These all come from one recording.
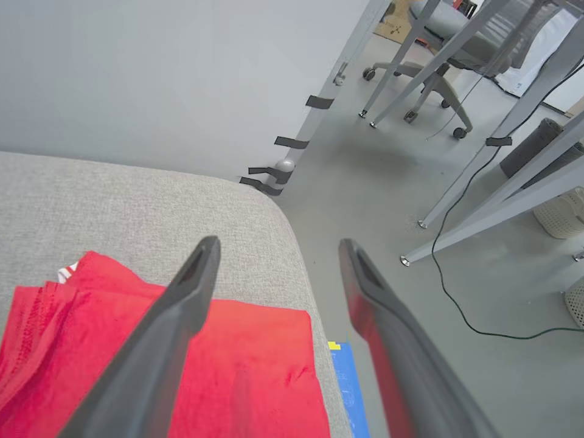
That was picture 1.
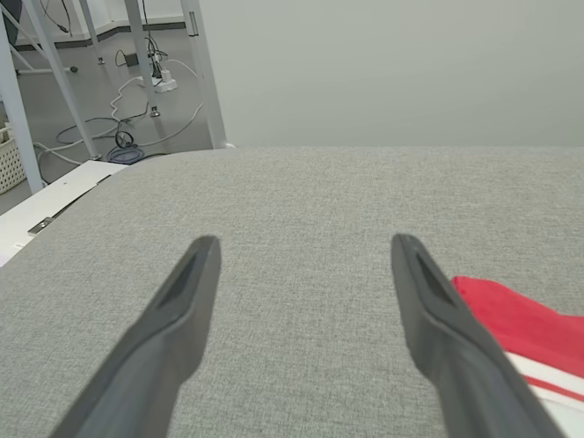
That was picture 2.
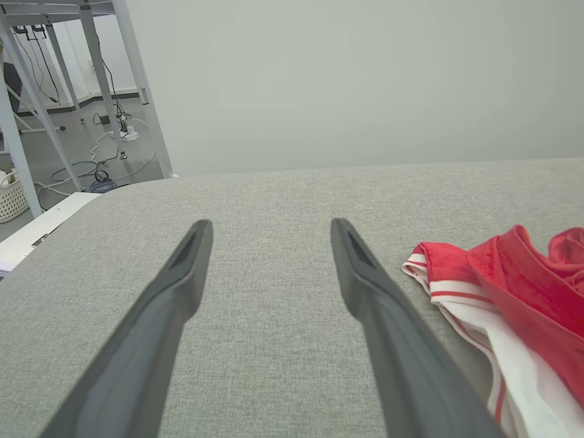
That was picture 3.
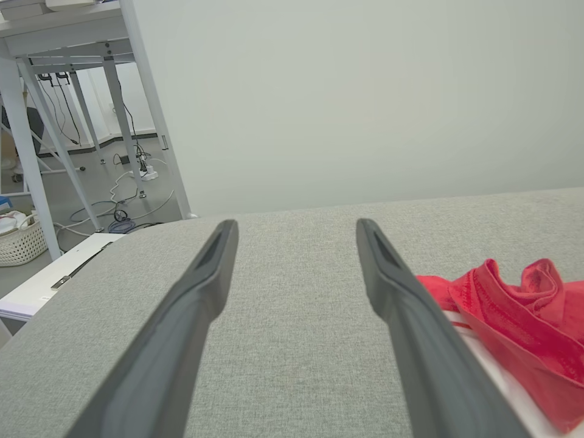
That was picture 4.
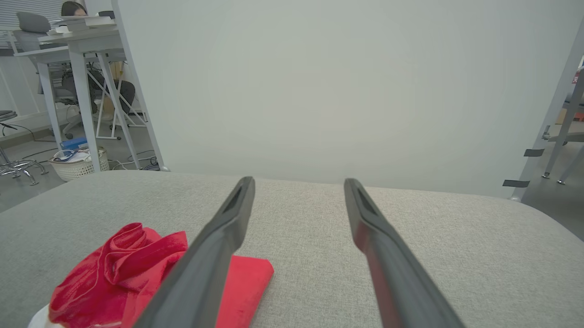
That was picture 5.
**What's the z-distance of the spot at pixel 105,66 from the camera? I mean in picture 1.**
The spot at pixel 105,66 sits 0.396 m from the camera.

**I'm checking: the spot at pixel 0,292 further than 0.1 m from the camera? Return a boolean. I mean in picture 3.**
True

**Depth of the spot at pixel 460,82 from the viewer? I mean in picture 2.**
The camera sees the spot at pixel 460,82 at a depth of 0.613 m.

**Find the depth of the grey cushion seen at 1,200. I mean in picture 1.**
The depth of the grey cushion seen at 1,200 is 0.230 m.

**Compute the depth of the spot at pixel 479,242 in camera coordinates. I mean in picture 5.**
The spot at pixel 479,242 has a depth from the camera of 0.309 m.

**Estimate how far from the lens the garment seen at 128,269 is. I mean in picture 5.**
The estimated depth of the garment seen at 128,269 from the camera is 0.229 m.

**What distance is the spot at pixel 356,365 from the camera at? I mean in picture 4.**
From the look of it, the spot at pixel 356,365 is 0.243 m from the camera.

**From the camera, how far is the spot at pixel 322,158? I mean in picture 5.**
From the lens, the spot at pixel 322,158 is about 0.714 m away.

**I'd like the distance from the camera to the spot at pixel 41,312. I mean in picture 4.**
The image puts the spot at pixel 41,312 at a depth of 0.367 m.

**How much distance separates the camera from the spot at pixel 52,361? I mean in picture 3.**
The camera sees the spot at pixel 52,361 at a depth of 0.211 m.

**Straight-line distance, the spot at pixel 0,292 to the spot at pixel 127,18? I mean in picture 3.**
The actual distance between the spot at pixel 0,292 and the spot at pixel 127,18 is close to 0.548 m.

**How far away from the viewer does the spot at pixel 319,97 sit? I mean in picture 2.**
The estimated depth of the spot at pixel 319,97 from the camera is 0.677 m.

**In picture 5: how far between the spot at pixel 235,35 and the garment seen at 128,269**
The garment seen at 128,269 lies at a distance from the spot at pixel 235,35 of about 0.612 m.

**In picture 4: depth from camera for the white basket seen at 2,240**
The white basket seen at 2,240 is at a depth of 1.135 m.

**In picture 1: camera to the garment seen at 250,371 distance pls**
The image puts the garment seen at 250,371 at a depth of 0.219 m.

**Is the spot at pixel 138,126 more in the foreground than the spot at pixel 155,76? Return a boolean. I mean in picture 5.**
False

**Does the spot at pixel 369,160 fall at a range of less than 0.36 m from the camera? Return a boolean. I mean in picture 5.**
False

